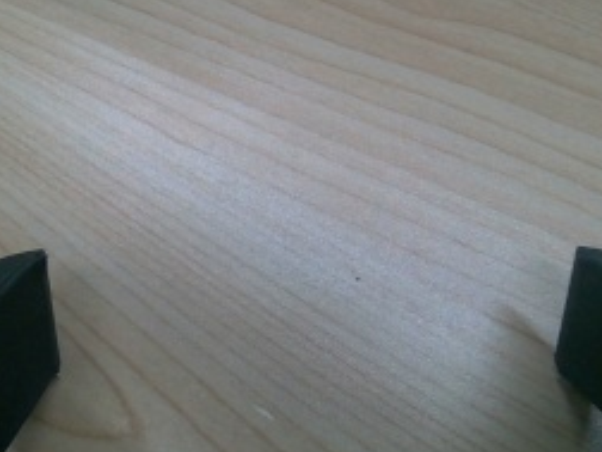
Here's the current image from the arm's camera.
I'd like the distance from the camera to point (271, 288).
0.102 m
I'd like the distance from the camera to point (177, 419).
0.090 m
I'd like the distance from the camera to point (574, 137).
0.124 m
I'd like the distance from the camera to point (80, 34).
0.130 m
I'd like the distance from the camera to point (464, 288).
0.105 m
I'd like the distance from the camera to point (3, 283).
0.067 m
